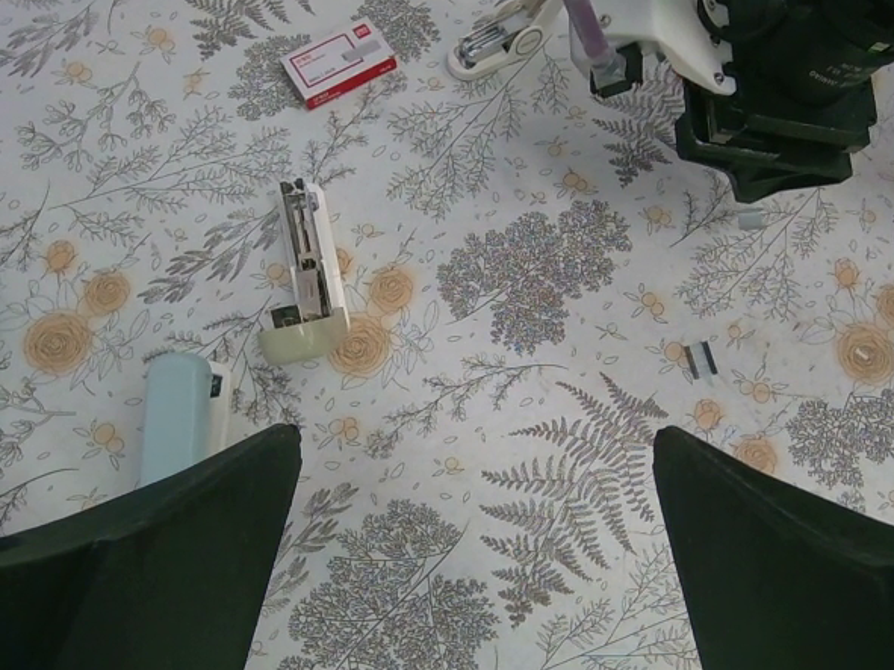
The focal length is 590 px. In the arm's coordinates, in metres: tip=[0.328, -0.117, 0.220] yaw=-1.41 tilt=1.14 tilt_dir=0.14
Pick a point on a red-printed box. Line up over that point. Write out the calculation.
Red-printed box: at (354, 53)
Going straight down, the gripper lands at: (460, 484)
Error right in the picture ≈ -0.075 m
Error up in the picture ≈ 0.281 m
Picture right, in the arm's axes = (cos(yaw), sin(yaw)) = (cos(-1.41), sin(-1.41)) = (0.160, -0.987)
Picture up, in the arm's axes = (-sin(yaw), cos(yaw)) = (0.987, 0.160)
Move = error right × picture right + error up × picture up = -0.075 × (0.160, -0.987) + 0.281 × (0.987, 0.160) = (0.265, 0.119) m
Goal = tip + move = (0.328, -0.117) + (0.265, 0.119) = (0.593, 0.002) m
Length of the move = √(0.265² + 0.119²) = 0.290 m
Lined up already (within 0.02 m)? 0.290 ≥ 0.02, so no
